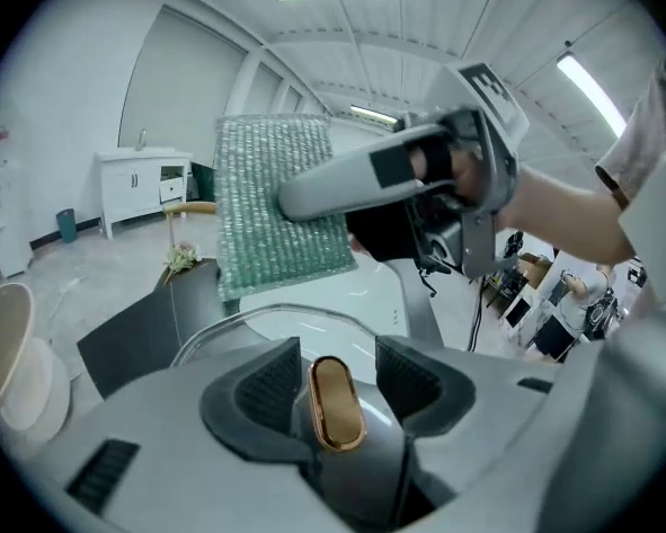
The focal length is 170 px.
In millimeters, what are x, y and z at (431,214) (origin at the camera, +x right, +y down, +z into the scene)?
(83, -43, 127)

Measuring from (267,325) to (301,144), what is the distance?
21.8cm

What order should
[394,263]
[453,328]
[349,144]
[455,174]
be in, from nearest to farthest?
[455,174]
[394,263]
[453,328]
[349,144]

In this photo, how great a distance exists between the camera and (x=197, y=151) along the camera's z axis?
1877mm

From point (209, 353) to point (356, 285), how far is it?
1.069 ft

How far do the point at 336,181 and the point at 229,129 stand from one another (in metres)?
0.099

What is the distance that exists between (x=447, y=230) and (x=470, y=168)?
50mm

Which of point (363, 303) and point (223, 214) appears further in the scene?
point (363, 303)

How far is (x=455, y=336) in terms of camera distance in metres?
1.784

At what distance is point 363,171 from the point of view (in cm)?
9.2

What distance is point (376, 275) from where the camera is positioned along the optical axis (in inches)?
19.39

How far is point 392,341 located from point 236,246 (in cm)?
10.6

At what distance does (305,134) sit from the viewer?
0.110 m

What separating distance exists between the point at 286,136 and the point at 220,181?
5.9 centimetres

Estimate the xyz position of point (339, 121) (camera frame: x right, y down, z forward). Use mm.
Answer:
(172, -4299, 4026)

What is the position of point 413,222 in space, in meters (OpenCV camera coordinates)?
(0.070, -0.038, 0.136)

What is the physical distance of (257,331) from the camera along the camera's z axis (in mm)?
210

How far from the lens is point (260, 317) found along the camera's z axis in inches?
8.98

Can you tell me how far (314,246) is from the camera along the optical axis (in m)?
0.116

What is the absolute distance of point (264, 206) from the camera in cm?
10.5

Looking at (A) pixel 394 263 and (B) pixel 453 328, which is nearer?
(A) pixel 394 263

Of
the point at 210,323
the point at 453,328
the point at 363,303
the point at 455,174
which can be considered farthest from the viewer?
the point at 453,328

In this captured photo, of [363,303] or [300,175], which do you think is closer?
[300,175]
